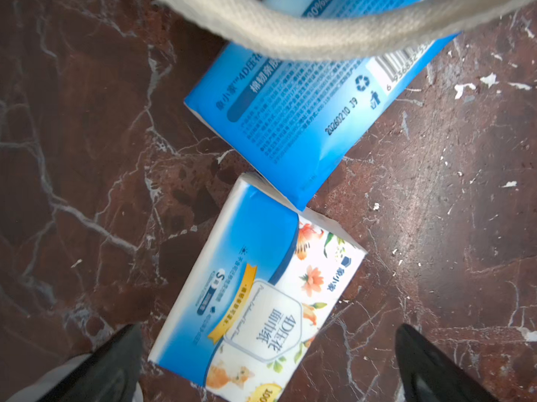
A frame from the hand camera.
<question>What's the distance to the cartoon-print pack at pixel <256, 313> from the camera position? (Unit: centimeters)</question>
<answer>15.5</answer>
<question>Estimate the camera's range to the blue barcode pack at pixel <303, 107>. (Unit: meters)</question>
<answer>0.135</answer>
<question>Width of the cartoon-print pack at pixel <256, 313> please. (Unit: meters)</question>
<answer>0.086</answer>
